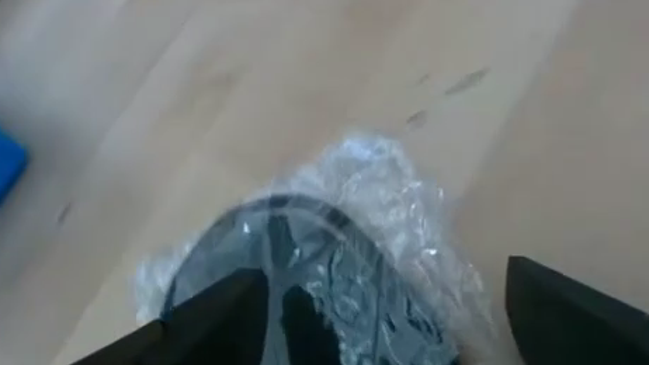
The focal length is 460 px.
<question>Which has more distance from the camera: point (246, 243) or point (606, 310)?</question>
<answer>point (246, 243)</answer>
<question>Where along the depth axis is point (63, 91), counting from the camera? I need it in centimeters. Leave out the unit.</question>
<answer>17.7</answer>
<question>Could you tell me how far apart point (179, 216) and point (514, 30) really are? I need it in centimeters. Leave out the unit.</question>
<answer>10.2</answer>
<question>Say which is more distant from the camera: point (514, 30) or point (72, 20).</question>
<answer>point (72, 20)</answer>
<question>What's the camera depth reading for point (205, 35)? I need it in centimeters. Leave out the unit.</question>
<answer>15.1</answer>
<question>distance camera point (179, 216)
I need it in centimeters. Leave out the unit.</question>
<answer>13.4</answer>
